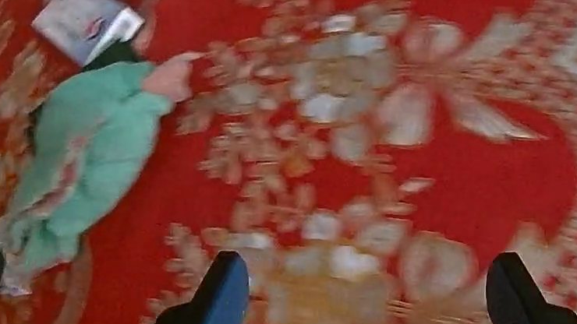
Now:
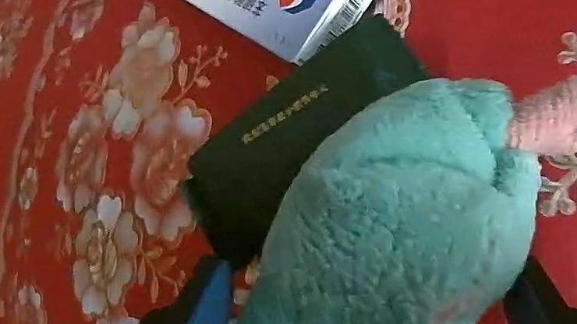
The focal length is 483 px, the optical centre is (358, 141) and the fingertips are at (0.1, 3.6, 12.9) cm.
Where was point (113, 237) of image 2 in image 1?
out of view
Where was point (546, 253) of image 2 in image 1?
[175, 153]
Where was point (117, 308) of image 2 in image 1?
out of view
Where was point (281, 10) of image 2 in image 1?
[85, 39]
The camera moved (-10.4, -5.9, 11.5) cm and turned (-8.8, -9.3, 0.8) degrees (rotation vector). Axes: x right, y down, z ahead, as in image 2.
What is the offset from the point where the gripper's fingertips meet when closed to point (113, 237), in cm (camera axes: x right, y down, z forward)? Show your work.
Same point in image 1: out of view, so can't triangulate
Depth by eye ≈ 19.7 cm
Right of the camera ≈ -11.2 cm
Down from the camera ≈ 4.4 cm
From the fingertips = (right, down, depth) - fingertips = (-11.2, 4.4, 19.7) - (0.1, 3.6, 12.9) = (-11.3, 0.8, 6.8) cm
Would the fingertips close on that exact spot? no
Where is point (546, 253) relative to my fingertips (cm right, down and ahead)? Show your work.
Same point in image 1: (175, 153)
Lens distortion: too large to triangulate
Depth by eye ≈ 12.2 cm
Right of the camera ≈ 5.1 cm
Down from the camera ≈ 3.0 cm
From the fingertips = (right, down, depth) - fingertips = (5.1, 3.0, 12.2) - (0.1, 3.6, 12.9) = (5.0, -0.6, -0.7) cm
Would the fingertips close on that exact spot? maybe
